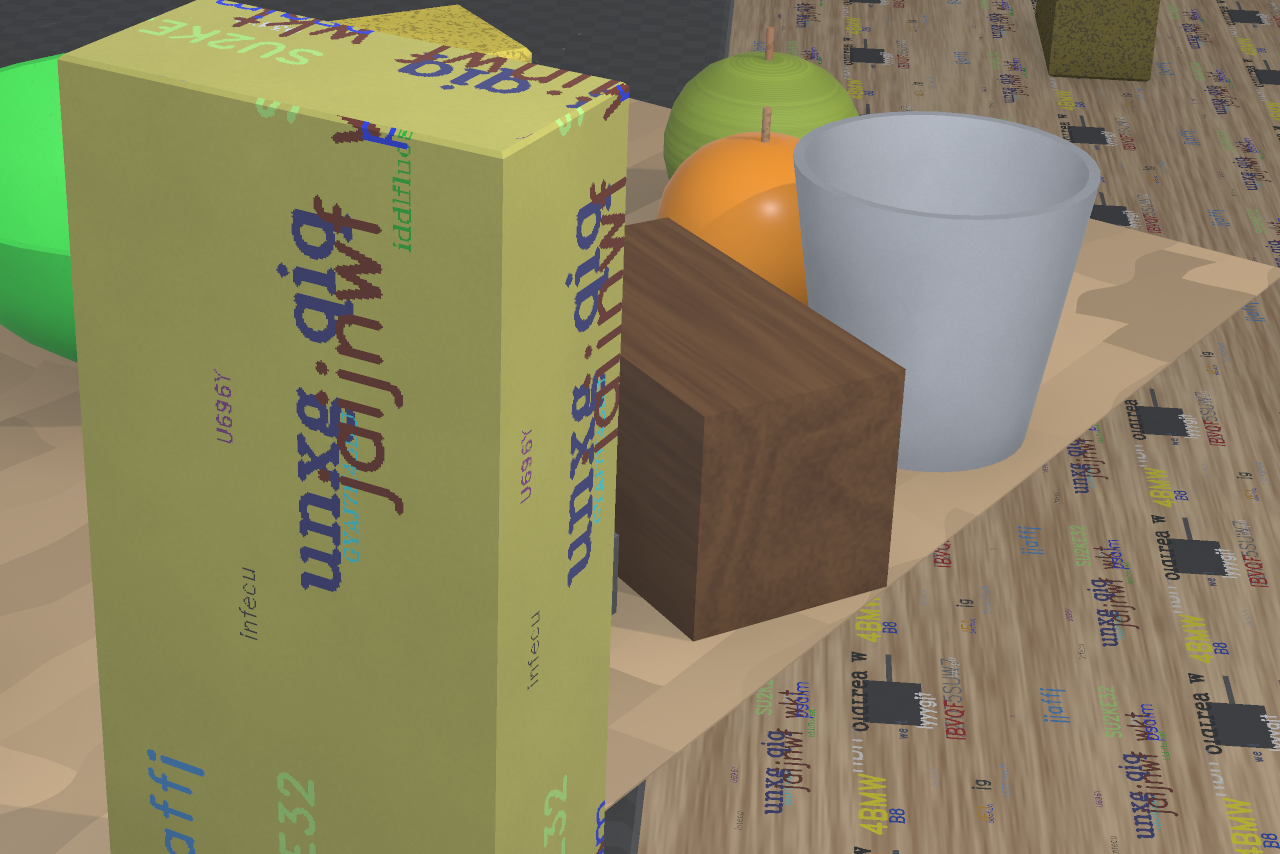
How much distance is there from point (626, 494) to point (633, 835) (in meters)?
0.102

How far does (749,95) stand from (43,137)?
215 mm

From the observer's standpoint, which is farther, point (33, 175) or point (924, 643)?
point (924, 643)

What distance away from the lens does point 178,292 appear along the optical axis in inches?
17.01

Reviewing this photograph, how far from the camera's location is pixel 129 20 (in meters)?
1.018

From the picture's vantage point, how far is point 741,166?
743mm

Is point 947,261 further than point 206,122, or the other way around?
point 947,261

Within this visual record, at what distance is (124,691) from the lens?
47.6 cm

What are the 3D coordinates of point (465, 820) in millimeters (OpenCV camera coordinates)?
(-30, 67, 447)

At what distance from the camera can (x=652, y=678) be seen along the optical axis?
1.953ft

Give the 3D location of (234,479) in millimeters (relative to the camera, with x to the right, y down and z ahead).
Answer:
(-69, 9, 442)

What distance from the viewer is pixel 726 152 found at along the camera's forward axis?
0.749 m

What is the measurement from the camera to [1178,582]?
1.873 m

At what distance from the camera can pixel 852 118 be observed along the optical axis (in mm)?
713

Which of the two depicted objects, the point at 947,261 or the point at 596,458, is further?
the point at 947,261

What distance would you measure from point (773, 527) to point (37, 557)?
0.590 ft

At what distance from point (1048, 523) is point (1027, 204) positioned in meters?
1.257
